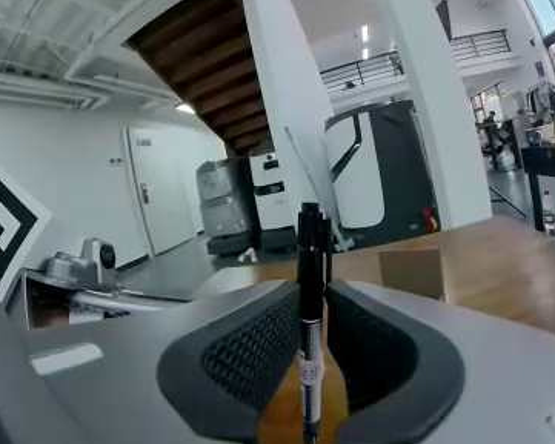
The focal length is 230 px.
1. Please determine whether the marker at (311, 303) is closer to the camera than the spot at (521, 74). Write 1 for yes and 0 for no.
1
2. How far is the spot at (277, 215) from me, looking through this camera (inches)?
Maybe 84.6 inches.
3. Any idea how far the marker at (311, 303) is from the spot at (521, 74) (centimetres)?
Best guess: 751.0 centimetres.
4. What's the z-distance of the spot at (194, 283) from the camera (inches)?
83.1 inches, roughly.
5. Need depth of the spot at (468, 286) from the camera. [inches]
About 14.1 inches.
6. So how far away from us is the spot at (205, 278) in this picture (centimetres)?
Roughly 217.0 centimetres from the viewpoint.
